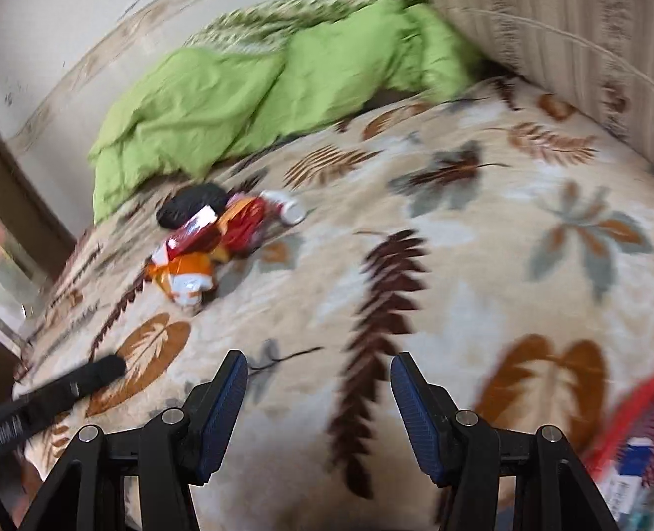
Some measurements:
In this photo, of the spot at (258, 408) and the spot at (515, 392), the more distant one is the spot at (258, 408).
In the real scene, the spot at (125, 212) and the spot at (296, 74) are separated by 556mm, point to point.
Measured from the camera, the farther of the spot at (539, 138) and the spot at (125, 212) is the spot at (125, 212).
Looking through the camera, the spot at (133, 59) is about 695mm away.
